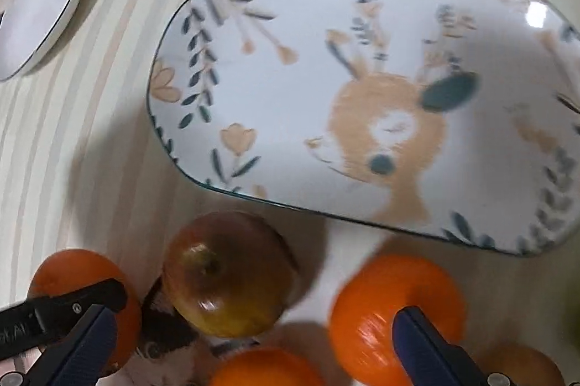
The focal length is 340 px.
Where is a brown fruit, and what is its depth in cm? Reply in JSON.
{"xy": [229, 269], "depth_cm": 14.4}
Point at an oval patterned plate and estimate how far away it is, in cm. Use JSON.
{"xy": [414, 96], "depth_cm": 16.2}
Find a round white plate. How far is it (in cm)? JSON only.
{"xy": [39, 14], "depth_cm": 29.9}
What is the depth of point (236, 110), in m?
0.198
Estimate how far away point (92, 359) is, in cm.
9.1
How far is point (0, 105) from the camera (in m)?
0.321
